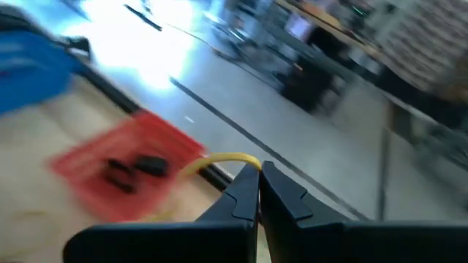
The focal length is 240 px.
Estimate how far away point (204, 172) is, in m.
0.37
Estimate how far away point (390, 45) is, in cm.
358.8
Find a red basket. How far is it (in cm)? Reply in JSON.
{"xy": [143, 135], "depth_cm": 36.4}
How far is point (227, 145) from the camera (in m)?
1.81
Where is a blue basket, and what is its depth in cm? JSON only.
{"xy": [34, 88], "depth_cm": 34.0}
